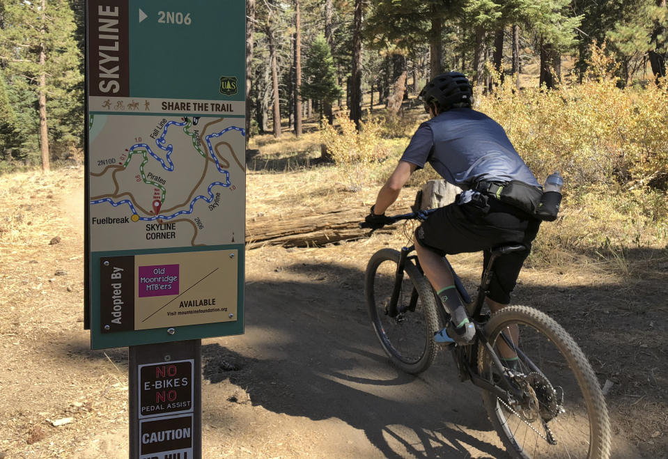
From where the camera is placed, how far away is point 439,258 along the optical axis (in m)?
3.57

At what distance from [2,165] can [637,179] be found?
141 ft

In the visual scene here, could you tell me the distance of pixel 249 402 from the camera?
12.6ft

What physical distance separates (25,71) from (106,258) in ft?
104

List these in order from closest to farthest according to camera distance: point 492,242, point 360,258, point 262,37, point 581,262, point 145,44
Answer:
1. point 145,44
2. point 492,242
3. point 581,262
4. point 360,258
5. point 262,37

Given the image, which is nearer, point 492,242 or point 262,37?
point 492,242

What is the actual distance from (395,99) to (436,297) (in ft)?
80.6

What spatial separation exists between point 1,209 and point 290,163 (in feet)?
41.0

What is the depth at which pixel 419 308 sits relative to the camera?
424 centimetres

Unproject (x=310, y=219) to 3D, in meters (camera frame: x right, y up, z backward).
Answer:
(-0.36, 0.15, -8.45)

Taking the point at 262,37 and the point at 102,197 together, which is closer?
the point at 102,197

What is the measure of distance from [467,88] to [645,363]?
8.37ft

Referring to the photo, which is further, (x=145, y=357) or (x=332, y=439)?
(x=332, y=439)

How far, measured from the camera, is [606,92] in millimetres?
9117

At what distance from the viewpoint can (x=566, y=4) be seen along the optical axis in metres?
21.9

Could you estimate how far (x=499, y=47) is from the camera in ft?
91.3

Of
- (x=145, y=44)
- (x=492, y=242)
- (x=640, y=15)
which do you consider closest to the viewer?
(x=145, y=44)

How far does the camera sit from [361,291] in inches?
257

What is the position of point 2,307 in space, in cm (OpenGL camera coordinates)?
(-347, -82, -577)

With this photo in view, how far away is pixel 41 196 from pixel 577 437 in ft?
46.0

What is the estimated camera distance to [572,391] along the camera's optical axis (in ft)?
11.3

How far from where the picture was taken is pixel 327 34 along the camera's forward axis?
46031mm

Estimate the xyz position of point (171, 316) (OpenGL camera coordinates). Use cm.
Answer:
(-68, -37, -231)
